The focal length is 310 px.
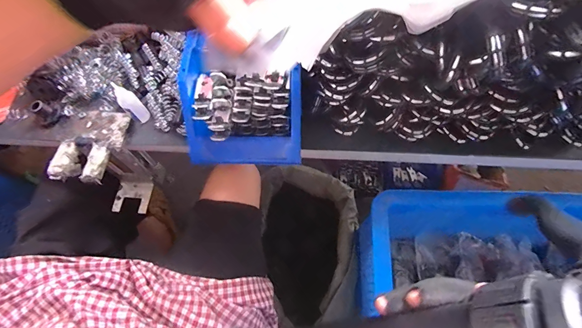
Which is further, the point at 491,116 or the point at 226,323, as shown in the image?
the point at 226,323

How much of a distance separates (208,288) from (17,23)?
1.289 ft

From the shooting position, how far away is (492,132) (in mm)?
409

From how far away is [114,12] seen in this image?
187 millimetres

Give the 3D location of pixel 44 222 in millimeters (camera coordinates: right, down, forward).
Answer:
(-393, 94, 490)

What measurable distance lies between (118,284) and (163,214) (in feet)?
1.617

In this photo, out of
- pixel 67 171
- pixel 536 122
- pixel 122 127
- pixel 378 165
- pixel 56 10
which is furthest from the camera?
pixel 378 165

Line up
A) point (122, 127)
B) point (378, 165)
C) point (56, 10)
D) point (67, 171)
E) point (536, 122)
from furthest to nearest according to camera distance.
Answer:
1. point (378, 165)
2. point (122, 127)
3. point (67, 171)
4. point (536, 122)
5. point (56, 10)

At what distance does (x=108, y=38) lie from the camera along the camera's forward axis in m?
0.513

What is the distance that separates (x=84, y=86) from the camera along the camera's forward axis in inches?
19.13

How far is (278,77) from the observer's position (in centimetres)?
38.0

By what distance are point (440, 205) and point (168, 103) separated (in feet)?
1.484

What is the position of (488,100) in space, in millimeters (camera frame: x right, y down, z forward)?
(225, -72, 351)

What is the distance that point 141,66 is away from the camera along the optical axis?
50.1cm

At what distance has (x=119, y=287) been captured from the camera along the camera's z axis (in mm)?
477

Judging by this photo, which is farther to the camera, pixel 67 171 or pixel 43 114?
pixel 43 114

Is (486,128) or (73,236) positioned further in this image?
(73,236)

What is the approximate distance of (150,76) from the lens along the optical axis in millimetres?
481

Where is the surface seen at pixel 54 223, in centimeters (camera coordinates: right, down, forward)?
(-37.6, 9.5, 48.8)

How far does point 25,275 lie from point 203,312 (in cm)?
26.7

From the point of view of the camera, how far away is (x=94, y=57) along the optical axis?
50.1 cm

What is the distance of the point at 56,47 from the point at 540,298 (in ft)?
0.988

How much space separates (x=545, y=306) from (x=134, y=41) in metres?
0.614
